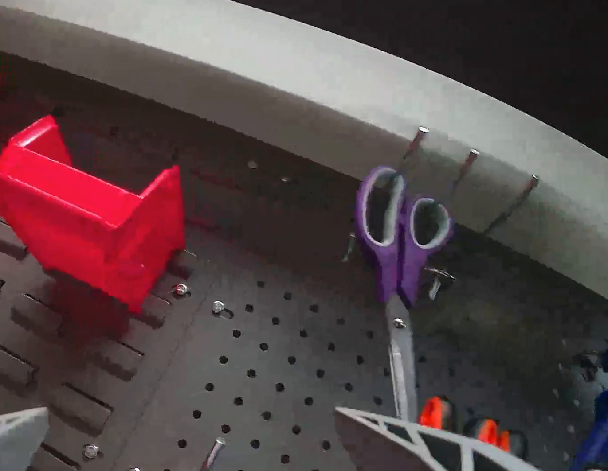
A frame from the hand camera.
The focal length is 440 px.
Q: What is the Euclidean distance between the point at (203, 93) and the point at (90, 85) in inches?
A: 7.9 inches
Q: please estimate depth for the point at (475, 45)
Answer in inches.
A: 19.7 inches
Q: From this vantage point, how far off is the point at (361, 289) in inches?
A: 15.6 inches
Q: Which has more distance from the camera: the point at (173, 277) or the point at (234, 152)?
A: the point at (234, 152)
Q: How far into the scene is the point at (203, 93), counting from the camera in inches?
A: 24.7 inches
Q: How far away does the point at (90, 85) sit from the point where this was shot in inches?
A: 17.7 inches
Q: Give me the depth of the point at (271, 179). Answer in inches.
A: 17.2 inches
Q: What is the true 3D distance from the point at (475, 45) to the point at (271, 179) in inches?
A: 10.8 inches
